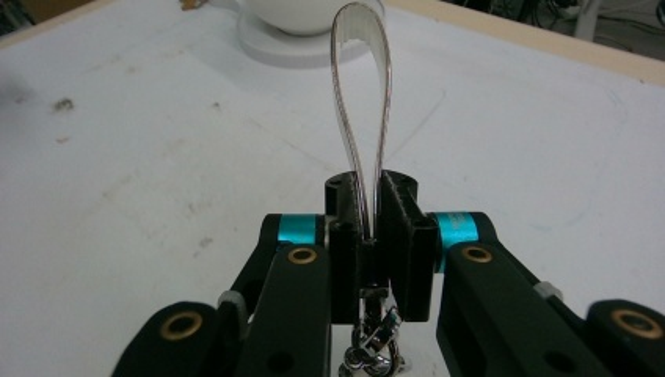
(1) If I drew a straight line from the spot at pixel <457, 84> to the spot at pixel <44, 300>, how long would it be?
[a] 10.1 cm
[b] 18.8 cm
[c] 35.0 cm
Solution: c
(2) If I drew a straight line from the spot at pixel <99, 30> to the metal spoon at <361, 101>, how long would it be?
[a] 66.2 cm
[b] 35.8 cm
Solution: b
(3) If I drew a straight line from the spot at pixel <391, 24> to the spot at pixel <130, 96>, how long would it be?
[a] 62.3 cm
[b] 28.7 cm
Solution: b
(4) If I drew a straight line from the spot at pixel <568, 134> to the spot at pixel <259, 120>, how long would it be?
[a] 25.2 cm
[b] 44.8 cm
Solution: a
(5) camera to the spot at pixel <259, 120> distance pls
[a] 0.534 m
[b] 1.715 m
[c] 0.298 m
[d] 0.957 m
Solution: c
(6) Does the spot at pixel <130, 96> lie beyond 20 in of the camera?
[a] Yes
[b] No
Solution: b
